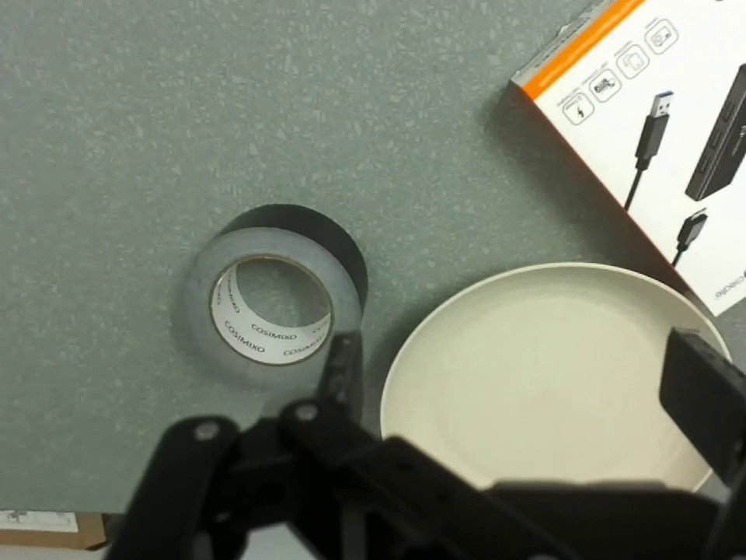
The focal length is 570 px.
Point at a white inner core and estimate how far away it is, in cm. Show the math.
Position in the image: (275, 344)
Opposite edges: (212, 295), (316, 351)
Size in the image = sqrt((316 - 212)^2 + (351 - 295)^2) = 118 px
True size: about 7.8 cm
Distance = focal length * true size / size in the image = 570 * 7.8 / 118 = 37.7 cm
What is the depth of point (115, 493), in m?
0.50
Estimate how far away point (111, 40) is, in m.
0.35
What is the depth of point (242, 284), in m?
0.41
